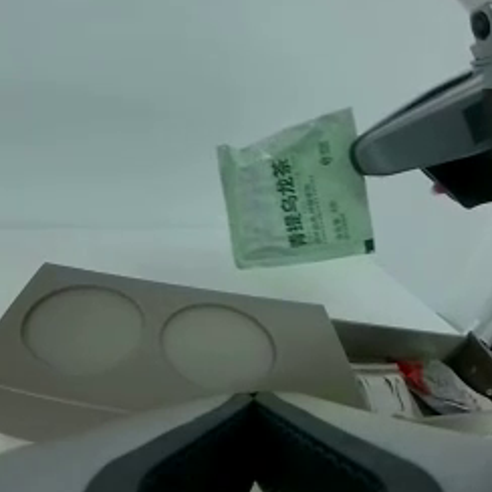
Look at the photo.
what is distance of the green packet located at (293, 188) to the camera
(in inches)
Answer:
6.9 inches or so.
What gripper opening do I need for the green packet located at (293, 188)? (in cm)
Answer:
roughly 8.5 centimeters
